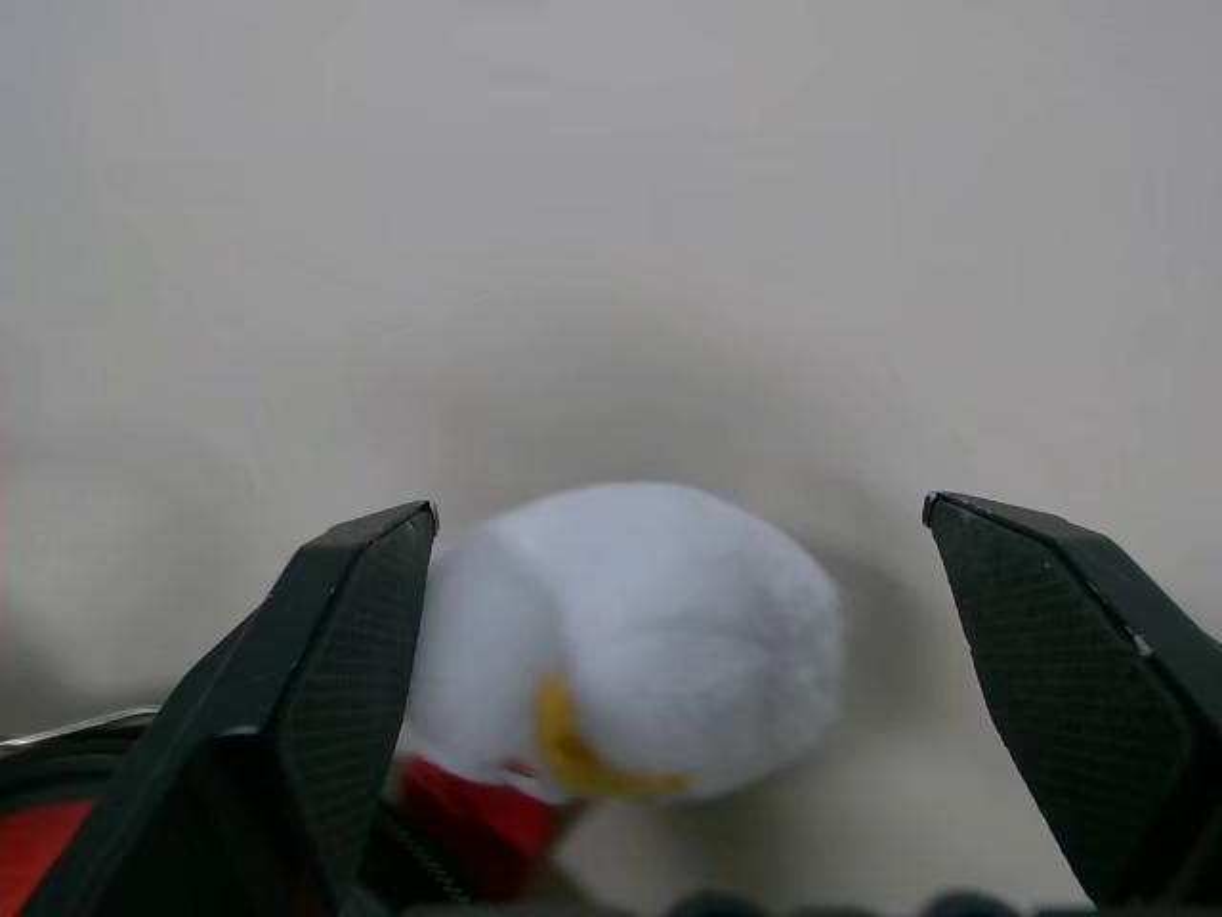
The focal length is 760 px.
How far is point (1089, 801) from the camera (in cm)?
7.0
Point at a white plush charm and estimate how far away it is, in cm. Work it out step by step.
Position in the image: (638, 631)
Edge pixels: (625, 484), (625, 799)
Apparent size = 799 − 484 = 315 px
Real size ≈ 4.4 cm
Depth = focal length × real size ÷ apparent size = 760 × 4.4 ÷ 315 = 10.6 cm
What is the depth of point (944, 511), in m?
0.100
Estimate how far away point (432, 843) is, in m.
0.107
